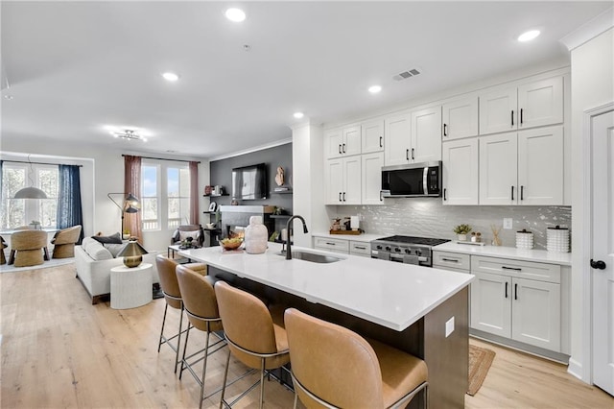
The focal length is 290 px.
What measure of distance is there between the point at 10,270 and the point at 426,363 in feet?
25.9

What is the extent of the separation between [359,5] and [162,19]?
53.7 inches

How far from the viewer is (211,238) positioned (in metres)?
8.25

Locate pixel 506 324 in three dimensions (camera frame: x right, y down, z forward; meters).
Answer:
(1.86, 1.11, 2.70)

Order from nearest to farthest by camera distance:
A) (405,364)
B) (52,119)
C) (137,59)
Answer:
(405,364) → (137,59) → (52,119)

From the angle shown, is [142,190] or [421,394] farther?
[142,190]

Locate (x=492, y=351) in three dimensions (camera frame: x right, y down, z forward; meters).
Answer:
(1.72, 1.36, 2.69)

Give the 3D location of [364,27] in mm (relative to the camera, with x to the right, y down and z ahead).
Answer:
(423, -1311, 2148)

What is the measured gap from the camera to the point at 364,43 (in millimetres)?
2365

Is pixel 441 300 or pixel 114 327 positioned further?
pixel 114 327

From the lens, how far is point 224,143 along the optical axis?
20.9 ft

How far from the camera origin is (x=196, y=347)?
284 centimetres

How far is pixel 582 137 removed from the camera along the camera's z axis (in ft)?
7.36

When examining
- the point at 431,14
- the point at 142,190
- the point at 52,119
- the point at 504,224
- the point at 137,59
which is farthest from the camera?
the point at 142,190

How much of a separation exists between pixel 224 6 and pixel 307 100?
1857mm

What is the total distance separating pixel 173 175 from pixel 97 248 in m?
4.07

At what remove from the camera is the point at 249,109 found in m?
4.06

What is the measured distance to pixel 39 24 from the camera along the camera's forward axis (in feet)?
6.88

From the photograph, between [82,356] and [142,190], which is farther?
[142,190]

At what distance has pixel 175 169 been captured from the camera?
318 inches

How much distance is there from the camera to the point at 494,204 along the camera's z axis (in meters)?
3.04

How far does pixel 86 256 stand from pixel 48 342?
1.69 metres

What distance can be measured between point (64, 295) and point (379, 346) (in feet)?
16.4
